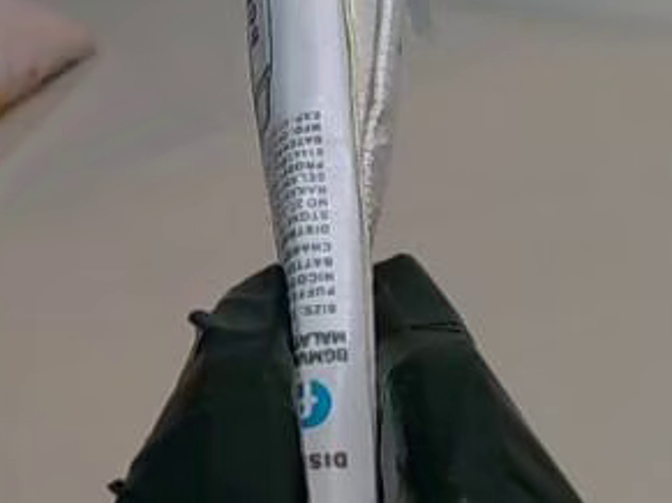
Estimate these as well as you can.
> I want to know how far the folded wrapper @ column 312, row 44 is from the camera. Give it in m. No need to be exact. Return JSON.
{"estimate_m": 0.11}
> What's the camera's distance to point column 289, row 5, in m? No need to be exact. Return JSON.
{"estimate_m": 0.11}
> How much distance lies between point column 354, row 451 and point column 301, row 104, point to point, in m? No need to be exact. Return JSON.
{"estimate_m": 0.04}
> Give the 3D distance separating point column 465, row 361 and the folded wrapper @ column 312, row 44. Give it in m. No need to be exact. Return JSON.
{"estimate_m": 0.04}
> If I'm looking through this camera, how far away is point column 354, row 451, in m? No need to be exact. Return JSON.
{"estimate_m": 0.08}
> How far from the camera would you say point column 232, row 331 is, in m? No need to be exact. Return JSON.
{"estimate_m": 0.09}
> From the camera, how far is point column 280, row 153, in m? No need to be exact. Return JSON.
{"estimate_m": 0.10}
